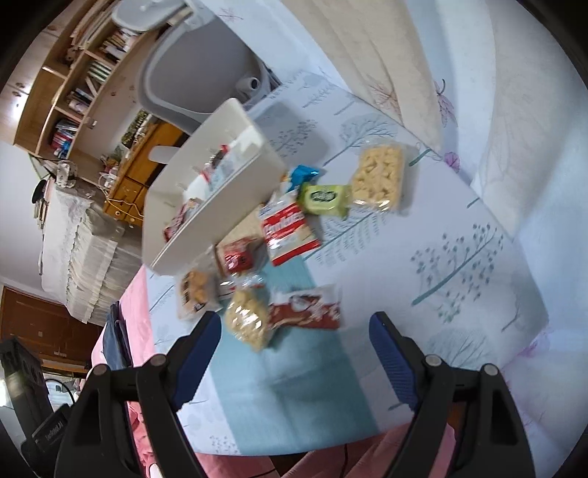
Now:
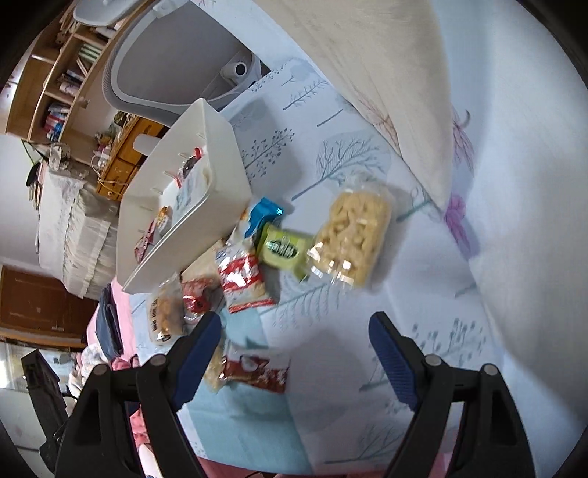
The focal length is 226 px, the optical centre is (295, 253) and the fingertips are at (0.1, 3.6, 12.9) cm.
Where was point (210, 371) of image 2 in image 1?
[253, 327]
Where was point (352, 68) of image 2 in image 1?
[367, 60]
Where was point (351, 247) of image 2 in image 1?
[381, 179]
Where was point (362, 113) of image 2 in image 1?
[370, 99]
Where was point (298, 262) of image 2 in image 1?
[340, 201]
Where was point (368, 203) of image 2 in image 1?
[388, 149]
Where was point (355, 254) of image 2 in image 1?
[386, 183]
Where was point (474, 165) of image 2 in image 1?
[455, 118]
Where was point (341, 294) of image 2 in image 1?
[378, 222]
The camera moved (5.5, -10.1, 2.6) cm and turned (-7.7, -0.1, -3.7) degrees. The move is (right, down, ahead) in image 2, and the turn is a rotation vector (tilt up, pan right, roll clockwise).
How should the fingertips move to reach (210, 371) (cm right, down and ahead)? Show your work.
Same point in image 1: (253, 327)
Lens distortion: too large to triangulate
Estimated depth ≈ 24.9 cm
Right of the camera ≈ -11.0 cm
Down from the camera ≈ 15.4 cm
From the fingertips = (right, down, depth) - fingertips = (-11.0, 15.4, 24.9) - (0.1, 3.6, 12.9) = (-11.1, 11.8, 12.0) cm
Between the fingers? no
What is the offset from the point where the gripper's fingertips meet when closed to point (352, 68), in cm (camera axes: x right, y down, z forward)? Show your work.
Same point in image 1: (367, 60)
Lens distortion: too large to triangulate
Estimated depth ≈ 12.2 cm
Right of the camera ≈ 4.3 cm
Down from the camera ≈ -13.8 cm
From the fingertips = (right, down, depth) - fingertips = (4.3, -13.8, 12.2) - (0.1, 3.6, 12.9) = (4.2, -17.4, -0.7) cm
Between the fingers? no
